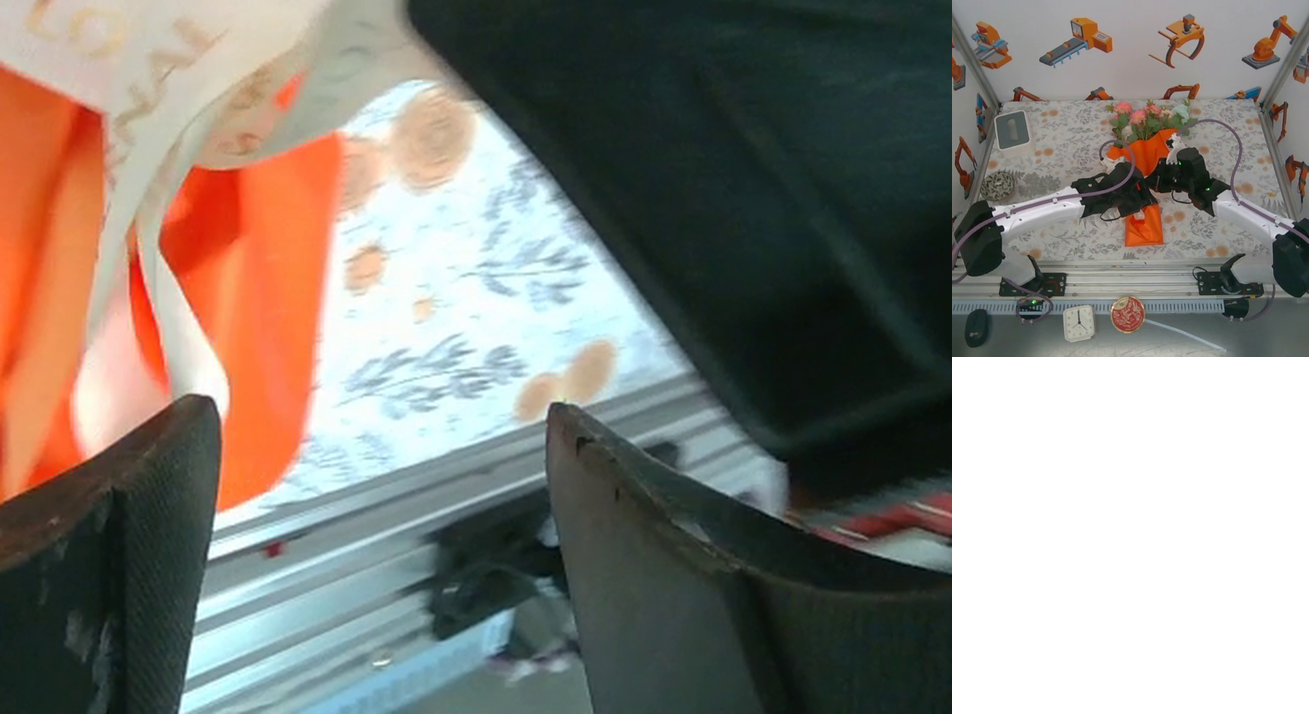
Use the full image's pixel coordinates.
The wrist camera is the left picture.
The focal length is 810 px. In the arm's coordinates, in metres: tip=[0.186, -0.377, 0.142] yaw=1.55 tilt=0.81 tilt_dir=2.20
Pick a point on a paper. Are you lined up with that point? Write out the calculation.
Paper: at (79, 15)
Going straight down, the gripper lands at: (219, 313)
Offset right in the picture: about -0.022 m
Offset up in the picture: about 0.069 m
Picture right, in the arm's axes = (cos(yaw), sin(yaw)) = (cos(1.55), sin(1.55)) = (0.021, 1.000)
Picture up, in the arm's axes = (-sin(yaw), cos(yaw)) = (-1.000, 0.021)
Move = offset right * picture right + offset up * picture up = -0.022 * (0.021, 1.000) + 0.069 * (-1.000, 0.021) = (-0.069, -0.021) m
Goal = tip + move = (0.186, -0.377) + (-0.069, -0.021) = (0.117, -0.398) m
Length of the move = sqrt((-0.069)^2 + (-0.021)^2) = 0.072 m
Lined up (within 0.02 m)? 0.072 >= 0.02, so no
